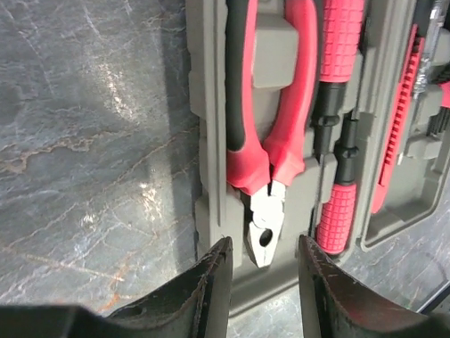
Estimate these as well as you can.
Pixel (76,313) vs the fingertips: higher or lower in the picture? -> lower
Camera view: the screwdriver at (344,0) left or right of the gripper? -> right
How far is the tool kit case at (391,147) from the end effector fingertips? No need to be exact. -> roughly 15 centimetres
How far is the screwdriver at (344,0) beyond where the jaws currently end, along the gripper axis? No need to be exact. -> roughly 10 centimetres
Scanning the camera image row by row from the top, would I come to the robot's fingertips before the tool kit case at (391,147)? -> no
